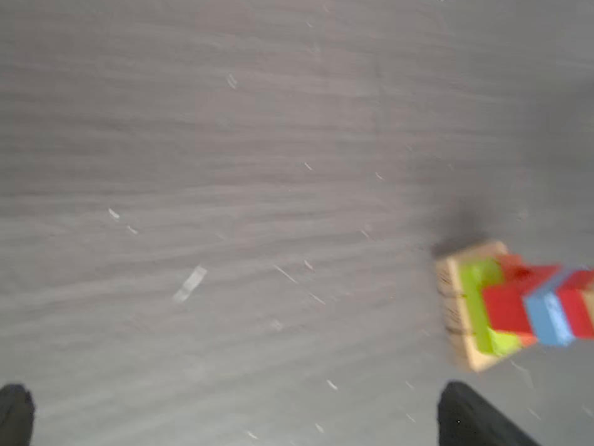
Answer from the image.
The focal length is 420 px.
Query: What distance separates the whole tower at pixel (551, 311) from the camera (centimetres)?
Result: 29.5 centimeters
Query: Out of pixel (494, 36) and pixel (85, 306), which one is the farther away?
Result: Pixel (494, 36)
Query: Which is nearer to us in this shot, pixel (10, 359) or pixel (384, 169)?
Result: Pixel (10, 359)
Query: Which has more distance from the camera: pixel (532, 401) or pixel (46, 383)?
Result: Pixel (532, 401)
